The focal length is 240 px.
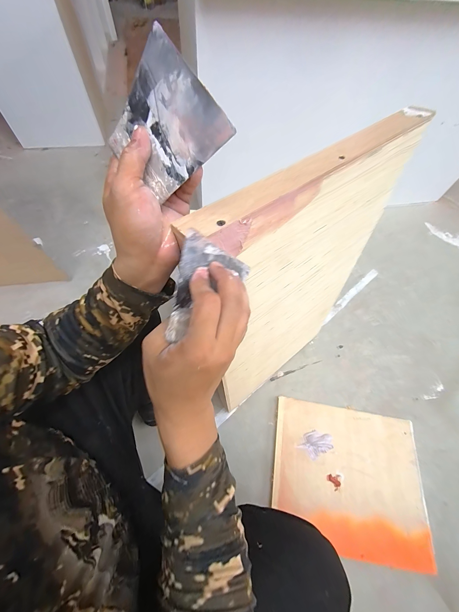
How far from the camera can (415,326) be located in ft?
3.26

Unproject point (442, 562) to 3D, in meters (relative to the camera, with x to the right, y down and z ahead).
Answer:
(0.592, 0.712, 0.667)

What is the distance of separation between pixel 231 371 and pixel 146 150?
1.446ft

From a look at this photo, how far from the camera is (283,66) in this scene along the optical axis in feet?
2.69

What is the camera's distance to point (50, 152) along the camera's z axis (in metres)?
1.33

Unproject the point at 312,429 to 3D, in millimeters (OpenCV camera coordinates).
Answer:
(270, 400, 781)

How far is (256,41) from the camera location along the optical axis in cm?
73.0

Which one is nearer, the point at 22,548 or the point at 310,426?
the point at 22,548

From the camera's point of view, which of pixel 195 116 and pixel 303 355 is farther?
pixel 303 355

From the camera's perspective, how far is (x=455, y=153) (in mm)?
1222

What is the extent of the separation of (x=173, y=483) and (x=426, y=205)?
178.5 cm

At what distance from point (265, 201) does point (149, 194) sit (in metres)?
0.12

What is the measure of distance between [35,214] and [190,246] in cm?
138.6

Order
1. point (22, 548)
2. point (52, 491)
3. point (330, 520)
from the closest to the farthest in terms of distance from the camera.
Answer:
point (22, 548) → point (52, 491) → point (330, 520)

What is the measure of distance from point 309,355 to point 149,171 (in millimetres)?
848

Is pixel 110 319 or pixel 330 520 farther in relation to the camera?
pixel 330 520

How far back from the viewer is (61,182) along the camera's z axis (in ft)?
4.16

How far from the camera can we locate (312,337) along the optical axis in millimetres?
930

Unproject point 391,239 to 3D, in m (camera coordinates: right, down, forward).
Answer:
(0.809, -0.331, 1.199)

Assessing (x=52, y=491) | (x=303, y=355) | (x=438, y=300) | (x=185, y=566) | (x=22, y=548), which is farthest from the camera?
(x=438, y=300)

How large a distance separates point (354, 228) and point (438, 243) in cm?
111.6

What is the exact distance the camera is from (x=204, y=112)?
0.644ft

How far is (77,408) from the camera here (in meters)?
0.40
